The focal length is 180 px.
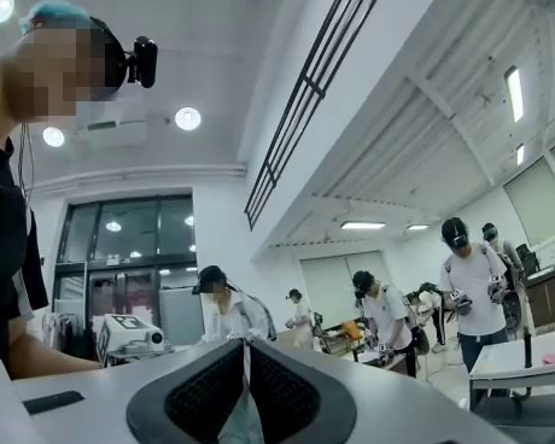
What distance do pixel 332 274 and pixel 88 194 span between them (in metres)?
6.496

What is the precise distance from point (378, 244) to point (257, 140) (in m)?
4.798

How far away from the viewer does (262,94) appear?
3.211m

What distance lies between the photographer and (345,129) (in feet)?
4.844

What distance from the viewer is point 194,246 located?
3727mm

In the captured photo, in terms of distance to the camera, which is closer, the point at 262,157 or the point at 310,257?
the point at 262,157

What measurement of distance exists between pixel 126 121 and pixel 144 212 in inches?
83.60

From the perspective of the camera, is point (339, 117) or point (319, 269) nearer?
point (339, 117)

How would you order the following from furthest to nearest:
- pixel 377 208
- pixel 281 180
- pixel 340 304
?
pixel 340 304, pixel 377 208, pixel 281 180

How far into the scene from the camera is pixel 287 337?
283.5 centimetres

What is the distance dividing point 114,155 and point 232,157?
294.0 cm

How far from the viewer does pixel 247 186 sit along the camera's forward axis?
4.588 meters

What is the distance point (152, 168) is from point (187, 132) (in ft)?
3.822

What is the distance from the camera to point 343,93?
1.444m

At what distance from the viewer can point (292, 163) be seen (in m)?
2.316

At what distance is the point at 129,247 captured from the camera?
3.183 m

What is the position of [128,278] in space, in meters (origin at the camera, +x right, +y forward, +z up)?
(-3.062, 2.891, -1.076)

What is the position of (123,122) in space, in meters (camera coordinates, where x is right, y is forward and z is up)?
(-3.055, 2.860, 2.240)

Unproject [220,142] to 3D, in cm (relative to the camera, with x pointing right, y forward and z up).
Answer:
(-133.1, 422.2, 195.9)

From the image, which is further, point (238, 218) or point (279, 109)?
point (238, 218)

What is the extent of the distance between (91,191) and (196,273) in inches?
132.42

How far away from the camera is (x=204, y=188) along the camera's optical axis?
14.282ft

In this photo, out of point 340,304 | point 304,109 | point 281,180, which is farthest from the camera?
point 340,304
